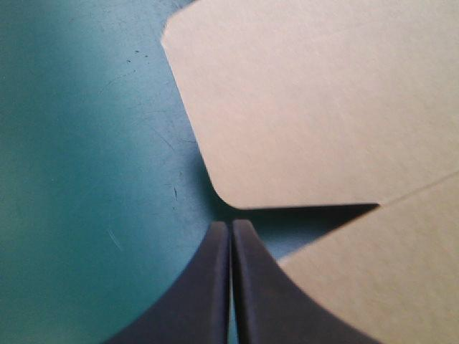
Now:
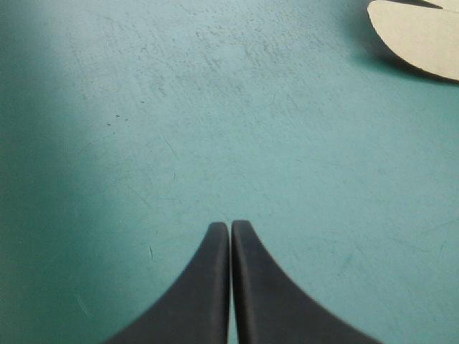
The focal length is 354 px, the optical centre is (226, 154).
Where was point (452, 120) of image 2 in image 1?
out of view
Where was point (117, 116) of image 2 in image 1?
[136, 52]
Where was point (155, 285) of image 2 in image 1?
[180, 223]
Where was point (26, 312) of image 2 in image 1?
[63, 243]
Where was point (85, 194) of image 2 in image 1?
[110, 134]
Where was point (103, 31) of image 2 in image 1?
out of view
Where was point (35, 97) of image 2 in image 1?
[52, 29]
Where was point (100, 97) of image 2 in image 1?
[117, 29]
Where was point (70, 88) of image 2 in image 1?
[87, 19]
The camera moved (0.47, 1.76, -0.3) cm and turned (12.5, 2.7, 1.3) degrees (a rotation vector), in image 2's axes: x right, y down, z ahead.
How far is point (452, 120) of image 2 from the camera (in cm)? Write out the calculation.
Match in image 1: out of view, so can't triangulate
Depth ≈ 37.1 cm
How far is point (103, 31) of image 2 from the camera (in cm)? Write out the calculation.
Match in image 1: out of view, so can't triangulate
Depth ≈ 44.1 cm
